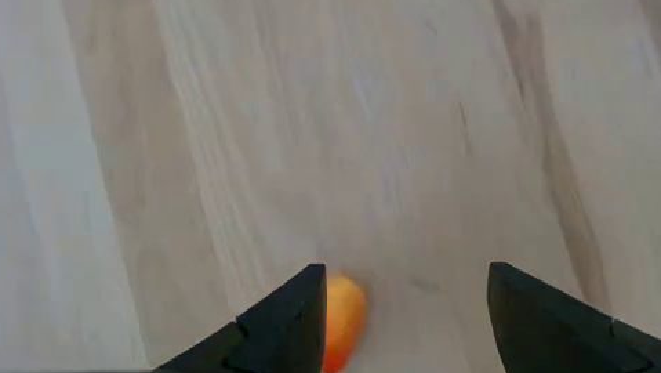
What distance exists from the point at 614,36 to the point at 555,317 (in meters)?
0.129

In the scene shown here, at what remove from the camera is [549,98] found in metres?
0.161

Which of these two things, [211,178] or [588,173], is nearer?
[588,173]

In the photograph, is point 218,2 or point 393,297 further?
point 218,2

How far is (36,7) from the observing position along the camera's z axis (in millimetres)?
238

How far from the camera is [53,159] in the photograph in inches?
9.11

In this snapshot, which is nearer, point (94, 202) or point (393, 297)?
point (393, 297)

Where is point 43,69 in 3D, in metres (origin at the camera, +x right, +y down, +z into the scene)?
(-0.143, -0.058, 0.235)

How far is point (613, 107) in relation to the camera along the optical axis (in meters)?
0.154

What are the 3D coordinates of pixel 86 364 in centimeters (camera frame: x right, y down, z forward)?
(-11.7, 8.6, 22.0)

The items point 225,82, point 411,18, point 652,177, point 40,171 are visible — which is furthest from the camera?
point 40,171

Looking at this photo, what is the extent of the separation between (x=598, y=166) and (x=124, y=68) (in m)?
0.210

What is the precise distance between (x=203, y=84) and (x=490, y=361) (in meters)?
0.168

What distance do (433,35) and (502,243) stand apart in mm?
86

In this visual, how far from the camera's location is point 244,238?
197mm

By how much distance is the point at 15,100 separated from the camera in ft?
0.788

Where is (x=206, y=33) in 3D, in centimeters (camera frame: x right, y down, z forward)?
(-5.5, -6.8, 20.7)

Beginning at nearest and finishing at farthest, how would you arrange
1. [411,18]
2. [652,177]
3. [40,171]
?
[652,177], [411,18], [40,171]

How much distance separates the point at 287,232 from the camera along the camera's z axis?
0.191 meters

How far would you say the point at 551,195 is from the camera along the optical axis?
0.159 metres

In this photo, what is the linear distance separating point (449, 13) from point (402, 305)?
0.117 meters

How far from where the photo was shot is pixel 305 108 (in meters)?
0.191

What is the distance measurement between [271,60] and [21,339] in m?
0.189
